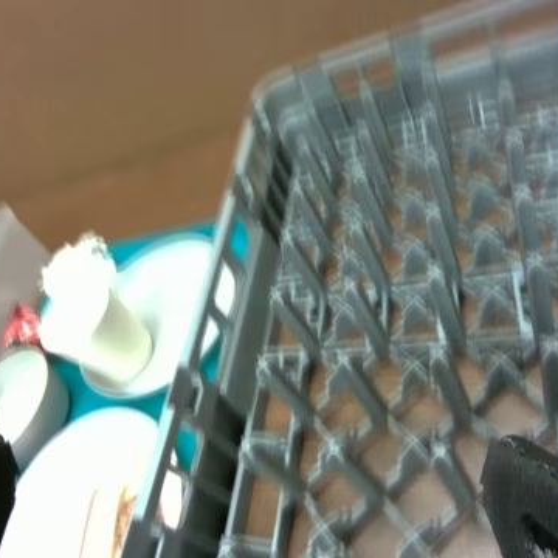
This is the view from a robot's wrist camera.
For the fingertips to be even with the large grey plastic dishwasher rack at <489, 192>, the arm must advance 32.5 centimetres.
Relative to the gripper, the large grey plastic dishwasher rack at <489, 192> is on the right.
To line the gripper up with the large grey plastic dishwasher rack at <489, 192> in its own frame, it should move 19.1 centimetres right and 3.5 centimetres down.
